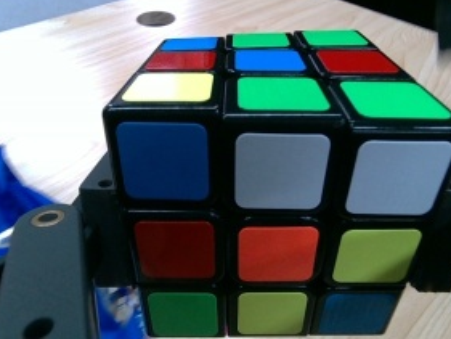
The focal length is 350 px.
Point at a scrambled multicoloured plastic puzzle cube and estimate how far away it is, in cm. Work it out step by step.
Pixel: (286, 145)
Edges: (117, 186), (448, 180)
Span in pixels = √((448 - 117)² + (186 - 180)²) = 331 px
Actual span ≈ 6.2 cm
Depth = focal length × actual span / span in pixels = 350 × 6.2 / 331 = 6.6 cm
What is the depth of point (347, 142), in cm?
6.0
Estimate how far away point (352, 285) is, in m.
0.08
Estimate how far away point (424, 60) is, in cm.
38.9
